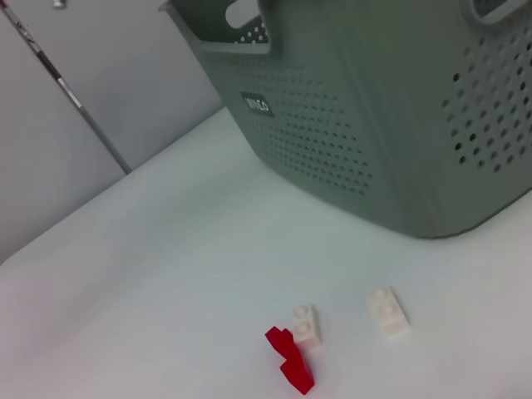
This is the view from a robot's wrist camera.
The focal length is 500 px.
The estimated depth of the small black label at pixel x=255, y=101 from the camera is 17 inches.
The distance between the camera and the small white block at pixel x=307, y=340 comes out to 13 inches.
